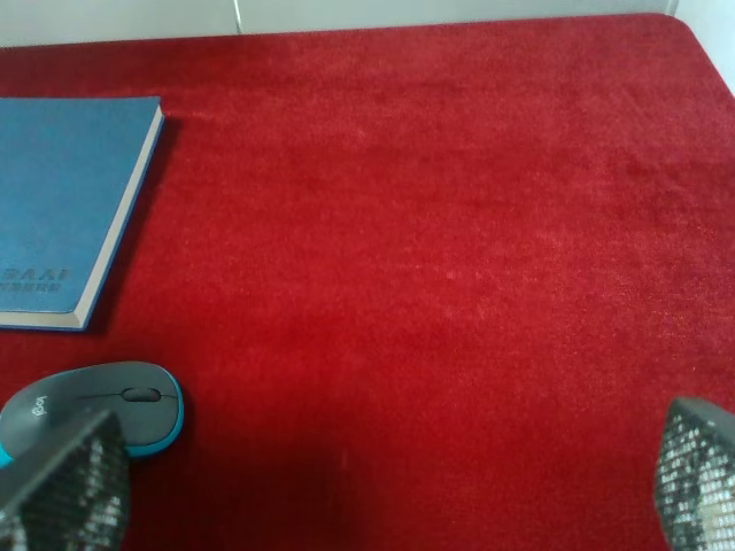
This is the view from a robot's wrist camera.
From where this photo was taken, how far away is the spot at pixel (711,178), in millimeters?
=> About 487 millimeters.
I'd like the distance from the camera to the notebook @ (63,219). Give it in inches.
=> About 18.3 inches.
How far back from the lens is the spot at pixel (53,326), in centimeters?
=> About 42.9 centimeters.
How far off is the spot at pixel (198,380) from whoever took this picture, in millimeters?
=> About 406 millimeters.
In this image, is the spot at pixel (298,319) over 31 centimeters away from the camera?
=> Yep.
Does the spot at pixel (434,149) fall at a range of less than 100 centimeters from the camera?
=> Yep.
